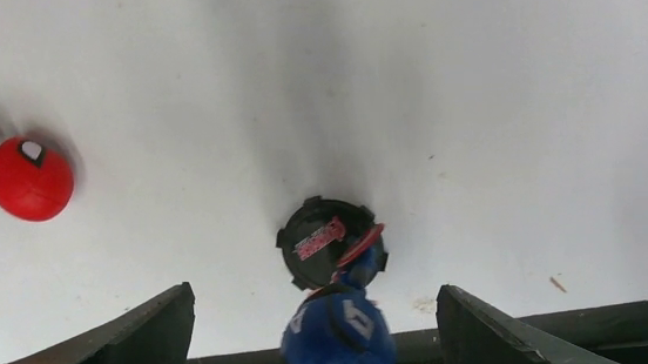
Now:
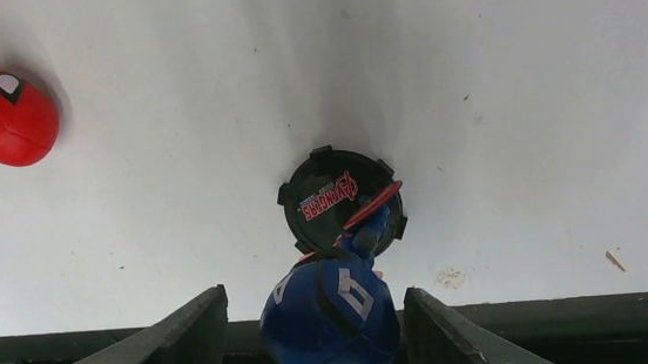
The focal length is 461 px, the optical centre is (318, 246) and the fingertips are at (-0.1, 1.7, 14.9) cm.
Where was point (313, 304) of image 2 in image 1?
[326, 330]
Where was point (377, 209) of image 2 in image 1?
[366, 249]
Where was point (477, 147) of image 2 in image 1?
[442, 195]
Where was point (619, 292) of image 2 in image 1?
[563, 310]
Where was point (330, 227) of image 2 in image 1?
[323, 265]
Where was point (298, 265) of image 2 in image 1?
[310, 300]
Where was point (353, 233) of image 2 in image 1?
[348, 269]
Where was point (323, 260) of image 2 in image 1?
[331, 294]
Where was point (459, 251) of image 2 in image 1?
[431, 282]
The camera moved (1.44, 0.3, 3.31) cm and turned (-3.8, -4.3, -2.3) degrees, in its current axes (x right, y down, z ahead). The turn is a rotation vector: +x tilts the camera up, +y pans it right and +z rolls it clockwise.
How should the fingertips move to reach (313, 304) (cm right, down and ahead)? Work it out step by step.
Same point in image 1: (326, 330)
Lens distortion: small
Without the rotation = (326, 330) rotated by (3.8, 4.3, 2.3) degrees = (358, 300)
Disparity in x = 358 - 313 = 45 px
Pixels from centre = 358 - 318 = 40 px
Depth = (focal length * move right - pixels from centre * move ahead) / disparity = (461 * 1.44 - 40 * 3.31) / 45 = (663.84 - 132.4) / 45 = 531.44 / 45 = 11.8 cm
Right of the camera = (x - centre x) * depth / focal length = (313 - 318) * 11.8 / 461 = -0.1 cm
Down from the camera = (y - centre y) * depth / focal length = (304 - 246) * 11.8 / 461 = 1.5 cm
From the fingertips = (right, down, depth) - fingertips = (-0.1, 1.5, 11.8) - (-0.1, 1.7, 14.9) = (0.0, -0.2, -3.1) cm
Between the fingers? no
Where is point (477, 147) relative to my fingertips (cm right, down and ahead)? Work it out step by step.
Same point in image 1: (442, 195)
Lens distortion: small
Without the rotation = (442, 195) rotated by (3.8, 4.3, 2.3) degrees = (484, 168)
Disparity in y = 168 - 147 = 21 px
Pixels from centre = 168 - 246 = -78 px
Depth = (focal length * move down - pixels from centre * move ahead) / disparity = (461 * 0.3 - (-78) * 3.31) / 21 = (138.3 - (-258.18)) / 21 = 396.48 / 21 = 18.9 cm
Right of the camera = (x - centre x) * depth / focal length = (477 - 318) * 18.9 / 461 = 6.5 cm
Down from the camera = (y - centre y) * depth / focal length = (147 - 246) * 18.9 / 461 = -4.1 cm
From the fingertips = (right, down, depth) - fingertips = (6.5, -4.1, 18.9) - (-0.1, 1.7, 14.9) = (6.6, -5.8, 4.0) cm
Between the fingers? no
